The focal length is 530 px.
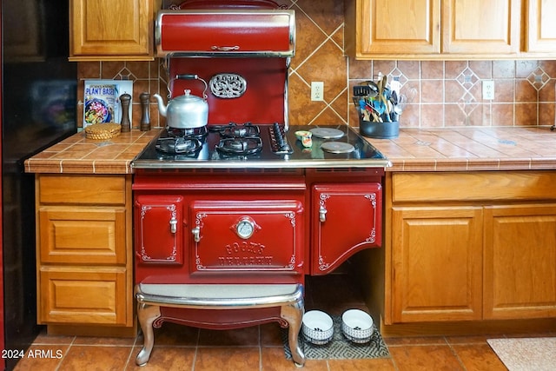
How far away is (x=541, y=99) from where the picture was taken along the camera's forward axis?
2777 mm

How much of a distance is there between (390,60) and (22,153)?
1702 mm

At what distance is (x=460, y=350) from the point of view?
2186 millimetres

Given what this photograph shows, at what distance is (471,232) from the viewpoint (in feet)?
6.98

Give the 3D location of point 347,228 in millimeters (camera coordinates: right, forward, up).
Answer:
(267, 2066, -168)

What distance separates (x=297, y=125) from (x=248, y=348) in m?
1.14

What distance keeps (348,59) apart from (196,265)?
1.34 meters

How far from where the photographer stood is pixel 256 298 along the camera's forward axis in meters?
1.98

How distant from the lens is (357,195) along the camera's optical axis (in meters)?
2.05

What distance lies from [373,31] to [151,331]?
5.19 feet

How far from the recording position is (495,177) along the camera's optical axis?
82.2 inches

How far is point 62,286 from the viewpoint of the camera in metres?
2.12

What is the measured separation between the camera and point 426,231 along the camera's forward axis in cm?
212

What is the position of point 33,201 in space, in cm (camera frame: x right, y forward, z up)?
(-98, 214, -6)

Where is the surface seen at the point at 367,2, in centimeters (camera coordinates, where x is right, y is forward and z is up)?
(40, 237, 81)

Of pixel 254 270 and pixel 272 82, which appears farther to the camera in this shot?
pixel 272 82

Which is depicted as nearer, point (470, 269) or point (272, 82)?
point (470, 269)

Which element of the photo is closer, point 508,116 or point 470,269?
point 470,269

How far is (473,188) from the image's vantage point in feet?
6.87

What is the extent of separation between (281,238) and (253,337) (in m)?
0.54

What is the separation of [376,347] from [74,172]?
1.39 m
